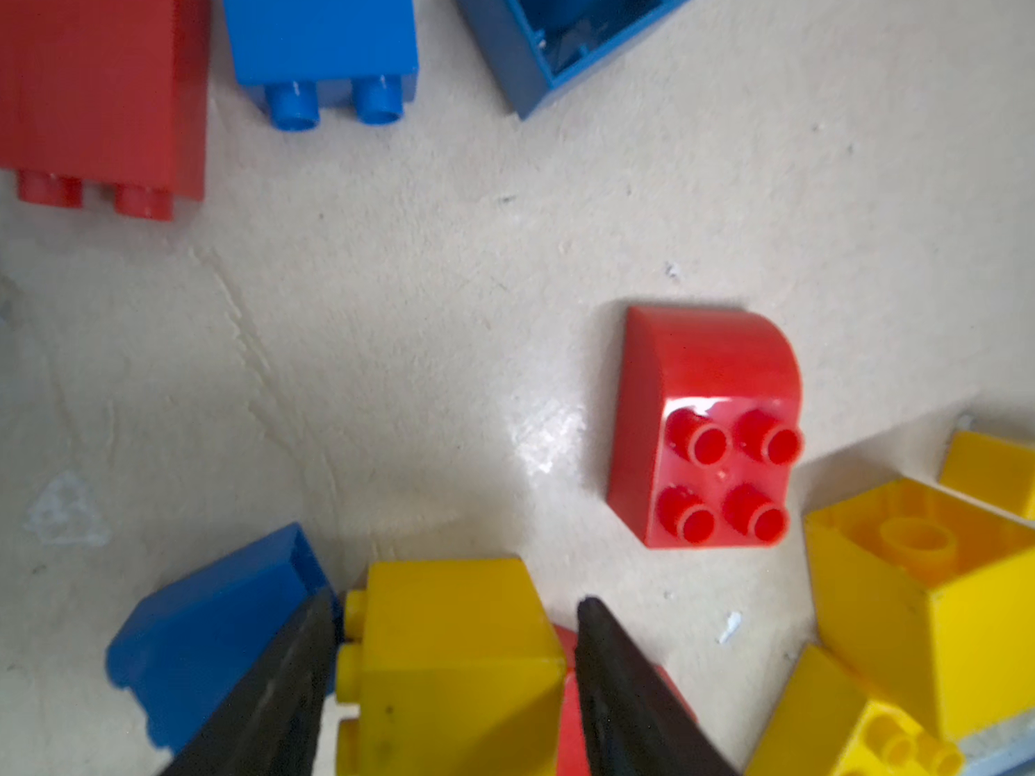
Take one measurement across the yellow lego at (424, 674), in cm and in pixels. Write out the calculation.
Actual size ≈ 4.3 cm
Endpoints: (338, 674), (566, 674)
Apparent size = 566 - 338 = 228 px
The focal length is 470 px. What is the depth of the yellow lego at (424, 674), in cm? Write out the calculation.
Distance = focal length * actual size / apparent size = 470 * 4.3 / 228 = 8.9 cm
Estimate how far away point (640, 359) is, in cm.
10.5
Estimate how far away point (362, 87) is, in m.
0.085
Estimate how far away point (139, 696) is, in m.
0.096
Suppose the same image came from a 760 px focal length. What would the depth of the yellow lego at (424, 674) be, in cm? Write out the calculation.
Distance = focal length * actual size / apparent size = 760 * 4.3 / 228 = 14.3 cm
